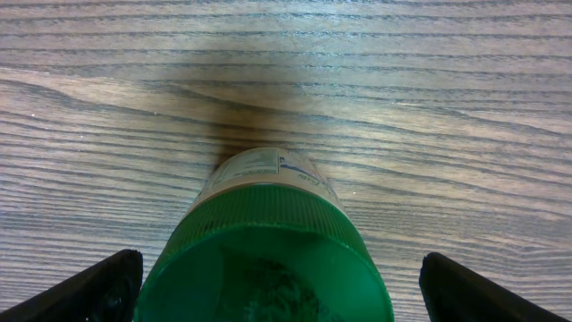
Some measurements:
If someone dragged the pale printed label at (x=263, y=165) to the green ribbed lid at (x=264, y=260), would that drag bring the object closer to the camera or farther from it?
Closer.

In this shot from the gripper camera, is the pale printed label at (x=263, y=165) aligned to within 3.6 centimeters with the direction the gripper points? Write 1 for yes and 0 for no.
1

